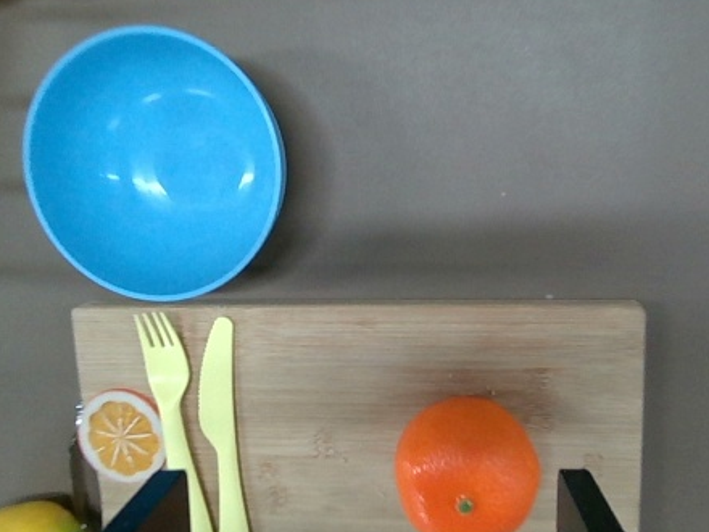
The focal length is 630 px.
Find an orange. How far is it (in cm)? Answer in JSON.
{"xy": [468, 469], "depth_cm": 30.3}
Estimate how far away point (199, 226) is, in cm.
35.1
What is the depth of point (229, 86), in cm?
31.8
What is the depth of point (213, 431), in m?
0.368
